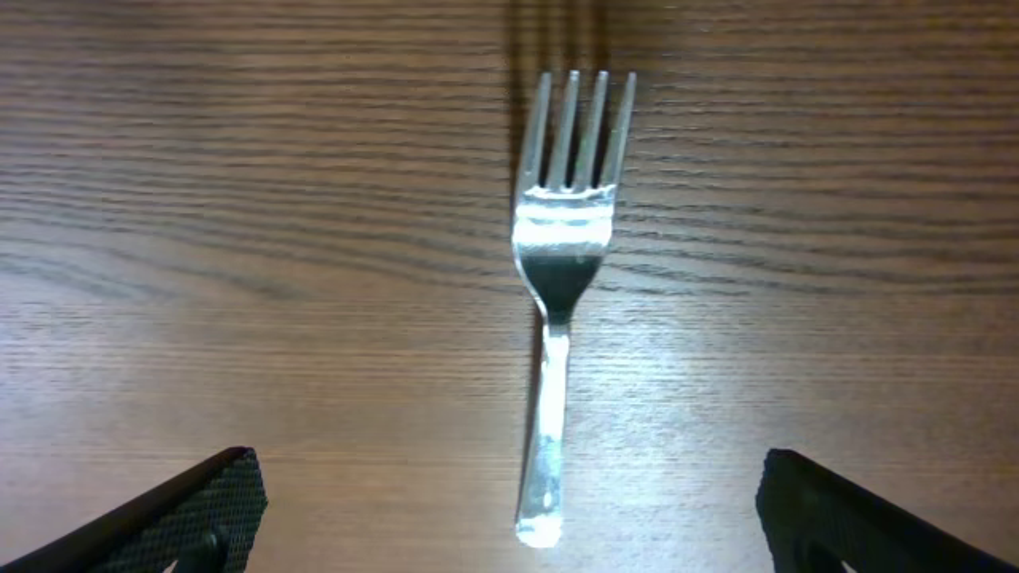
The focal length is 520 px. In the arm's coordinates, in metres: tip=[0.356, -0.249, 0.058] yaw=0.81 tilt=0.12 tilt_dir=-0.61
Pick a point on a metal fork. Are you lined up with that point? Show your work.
Metal fork: pixel (564, 207)
Going straight down, the gripper lands at: (502, 286)
Error right in the picture: about 0.016 m
Error up in the picture: about 0.025 m
Picture right, in the arm's axes = (cos(yaw), sin(yaw)) = (cos(0.81), sin(0.81)) = (0.689, 0.724)
Picture up, in the arm's axes = (-sin(yaw), cos(yaw)) = (-0.724, 0.689)
Move = error right * picture right + error up * picture up = 0.016 * (0.689, 0.724) + 0.025 * (-0.724, 0.689) = (-0.007, 0.029) m
Target = tip + move = (0.356, -0.249) + (-0.007, 0.029) = (0.349, -0.220) m
Distance to move = sqrt((-0.007)^2 + 0.029^2) = 0.030 m
Lined up (within 0.02 m)? 0.030 >= 0.02, so no
